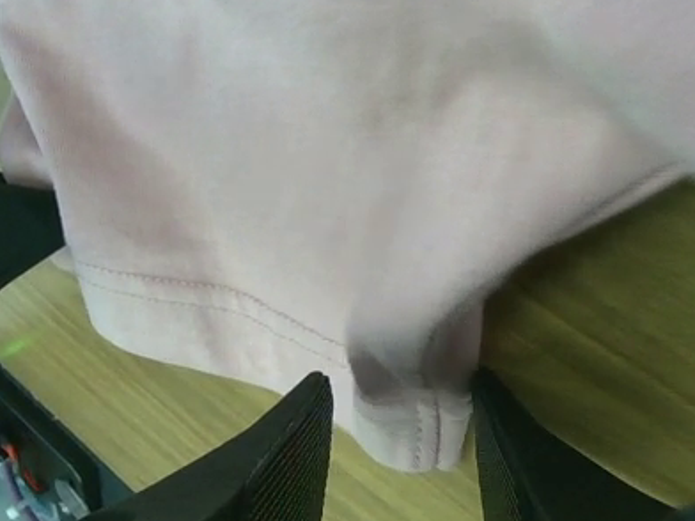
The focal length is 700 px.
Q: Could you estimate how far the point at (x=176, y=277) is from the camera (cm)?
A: 19.4 cm
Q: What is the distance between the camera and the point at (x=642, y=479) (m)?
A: 0.130 m
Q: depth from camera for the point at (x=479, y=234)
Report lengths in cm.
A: 11.2 cm
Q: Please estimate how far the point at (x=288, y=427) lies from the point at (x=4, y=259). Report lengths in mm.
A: 123 mm
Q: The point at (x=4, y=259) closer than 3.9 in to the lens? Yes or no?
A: No
